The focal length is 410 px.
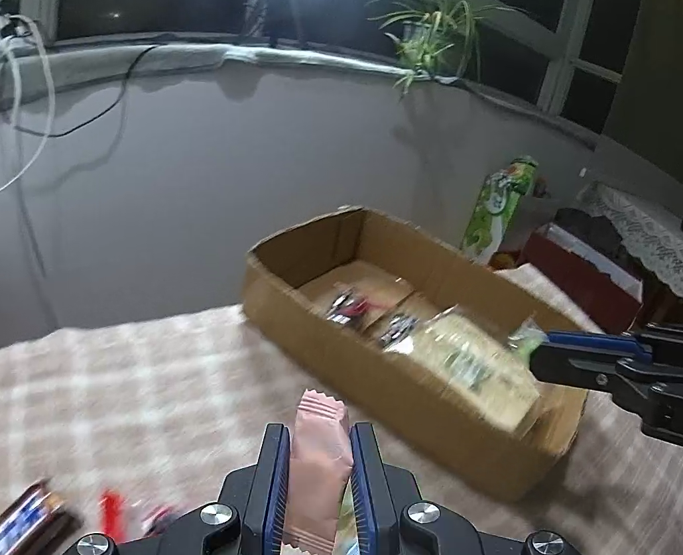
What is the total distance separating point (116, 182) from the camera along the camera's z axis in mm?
574

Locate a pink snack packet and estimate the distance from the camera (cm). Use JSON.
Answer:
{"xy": [319, 481], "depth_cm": 10.0}

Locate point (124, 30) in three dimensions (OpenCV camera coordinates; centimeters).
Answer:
(-66.1, -81.7, 99.0)

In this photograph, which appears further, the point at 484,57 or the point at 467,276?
the point at 484,57

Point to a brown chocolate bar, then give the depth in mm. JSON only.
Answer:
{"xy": [19, 530], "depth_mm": 126}

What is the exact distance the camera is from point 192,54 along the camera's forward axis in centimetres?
51.8

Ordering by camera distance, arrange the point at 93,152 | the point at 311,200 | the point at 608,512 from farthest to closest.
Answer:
the point at 311,200 > the point at 93,152 > the point at 608,512

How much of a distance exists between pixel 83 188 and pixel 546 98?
2212 mm

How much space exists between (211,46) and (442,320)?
52.4cm

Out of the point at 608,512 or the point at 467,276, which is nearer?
the point at 608,512

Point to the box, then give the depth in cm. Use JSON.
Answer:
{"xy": [301, 315], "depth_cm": 26.4}

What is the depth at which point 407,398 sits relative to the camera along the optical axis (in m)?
0.23

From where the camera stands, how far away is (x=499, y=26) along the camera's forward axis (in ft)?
4.98

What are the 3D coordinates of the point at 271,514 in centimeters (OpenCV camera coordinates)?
(-1.4, 4.9, 7.5)

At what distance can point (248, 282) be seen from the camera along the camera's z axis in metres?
0.30

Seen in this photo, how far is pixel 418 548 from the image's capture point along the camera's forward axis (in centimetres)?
6.7

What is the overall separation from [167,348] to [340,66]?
1.860 feet

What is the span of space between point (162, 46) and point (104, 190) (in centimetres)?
24.7

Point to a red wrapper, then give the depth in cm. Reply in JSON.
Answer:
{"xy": [113, 510], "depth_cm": 15.7}

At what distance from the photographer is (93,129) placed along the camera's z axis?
509 millimetres

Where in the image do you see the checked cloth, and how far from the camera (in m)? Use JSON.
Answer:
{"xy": [62, 394], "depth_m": 0.219}

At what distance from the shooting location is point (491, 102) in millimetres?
821
